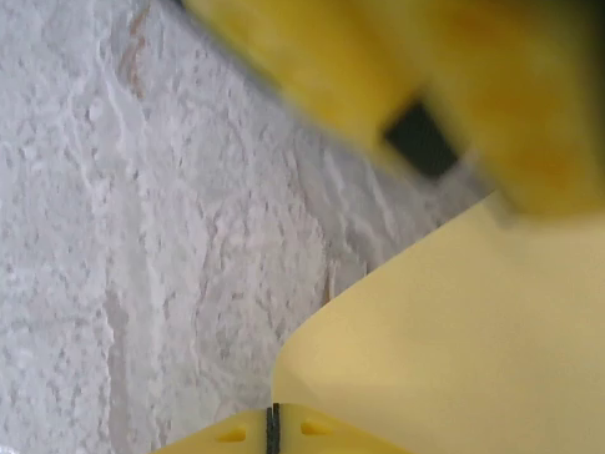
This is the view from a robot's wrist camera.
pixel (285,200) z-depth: 142 mm
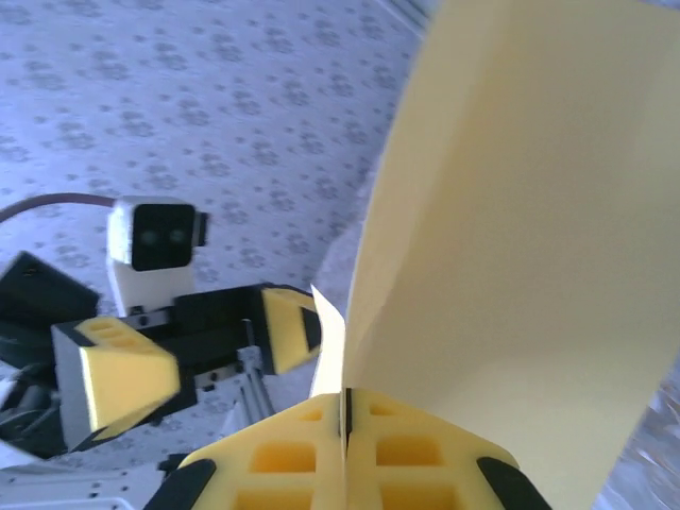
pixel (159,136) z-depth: 657 mm
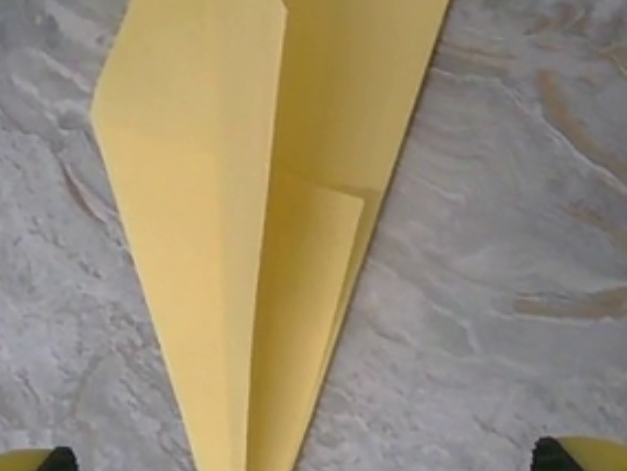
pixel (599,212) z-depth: 176 mm
